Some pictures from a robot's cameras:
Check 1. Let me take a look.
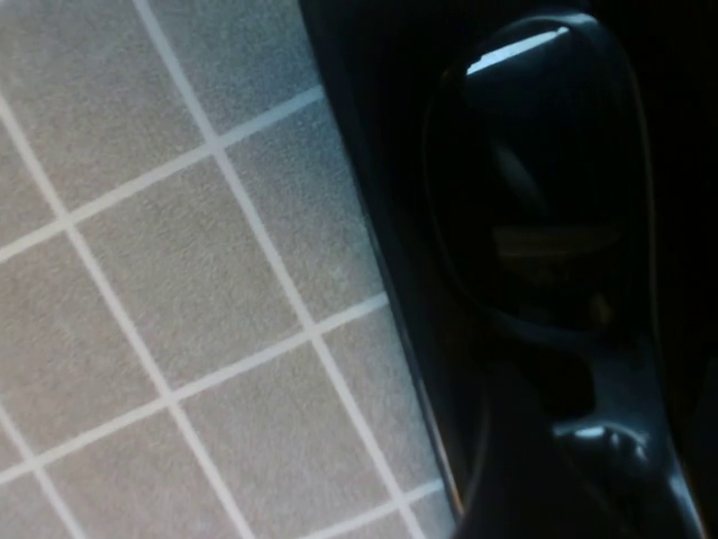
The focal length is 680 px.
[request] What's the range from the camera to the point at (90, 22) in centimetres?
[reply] 15.4 cm
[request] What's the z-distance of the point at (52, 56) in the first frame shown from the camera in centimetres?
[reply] 15.5 cm
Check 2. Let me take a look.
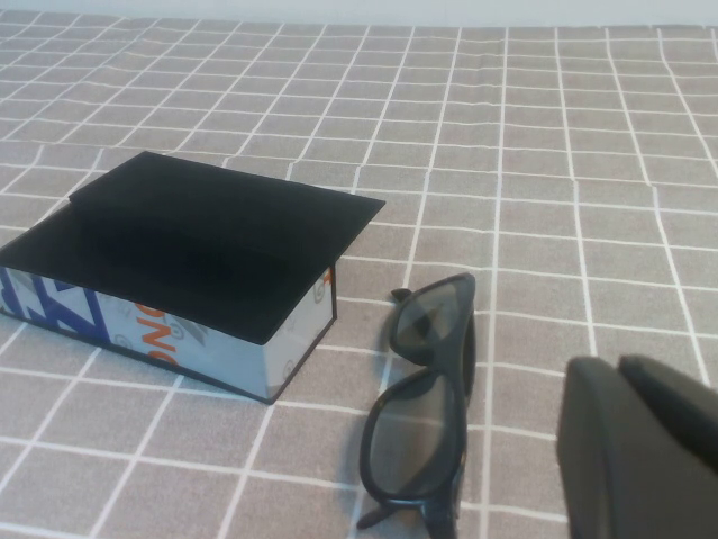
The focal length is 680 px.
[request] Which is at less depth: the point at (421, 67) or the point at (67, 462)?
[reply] the point at (67, 462)
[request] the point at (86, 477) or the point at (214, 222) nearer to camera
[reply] the point at (86, 477)
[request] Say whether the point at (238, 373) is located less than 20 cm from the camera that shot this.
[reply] no
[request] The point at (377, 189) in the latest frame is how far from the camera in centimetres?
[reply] 47.0 cm
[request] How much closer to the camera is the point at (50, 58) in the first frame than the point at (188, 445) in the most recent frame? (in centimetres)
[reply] 13.9 cm
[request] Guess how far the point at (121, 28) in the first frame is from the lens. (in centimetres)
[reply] 15.3 cm
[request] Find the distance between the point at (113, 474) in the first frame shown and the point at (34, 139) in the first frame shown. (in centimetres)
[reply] 8.3 cm
